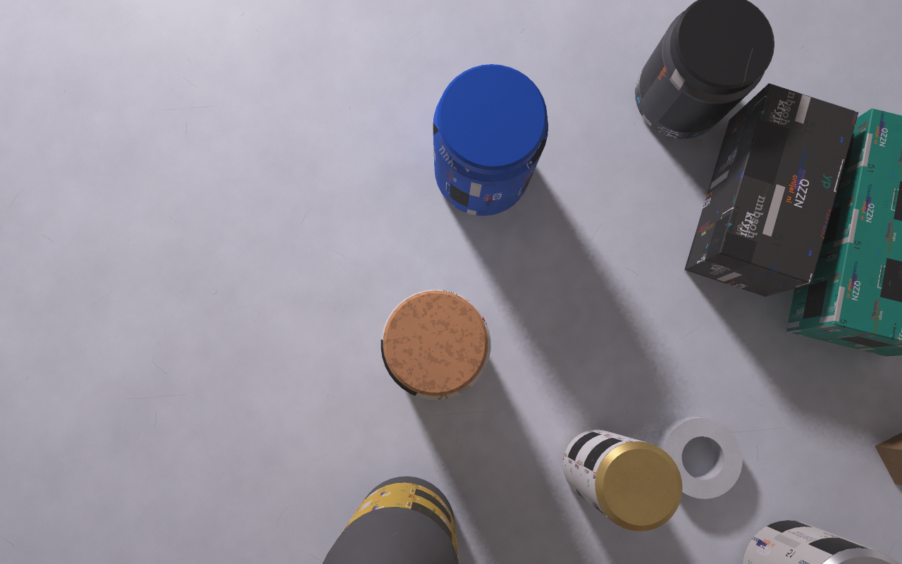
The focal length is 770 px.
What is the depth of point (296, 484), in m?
0.588
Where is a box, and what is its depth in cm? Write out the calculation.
Pixel: (772, 192)
Endpoints: (744, 289), (802, 94)
Size in the image = sqrt((802 - 744)^2 + (289 - 94)^2) = 203 px
Real size ≈ 14.9 cm
Depth = focal length * real size / size in the image = 770 * 14.9 / 203 = 56.5 cm
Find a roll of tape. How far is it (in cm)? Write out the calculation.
Pixel: (723, 451)
Endpoints: (684, 418), (724, 492)
Size in the image = sqrt((724 - 684)^2 + (492 - 418)^2) = 84 px
Real size ≈ 6.2 cm
Depth = focal length * real size / size in the image = 770 * 6.2 / 84 = 56.8 cm
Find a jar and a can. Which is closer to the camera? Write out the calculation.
Jar: at (704, 66), depth ≈ 52.5 cm
Can: at (624, 479), depth ≈ 46.0 cm
Depths: 46.0 < 52.5
Closer: can
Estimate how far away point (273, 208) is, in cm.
61.6
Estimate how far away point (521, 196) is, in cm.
60.5
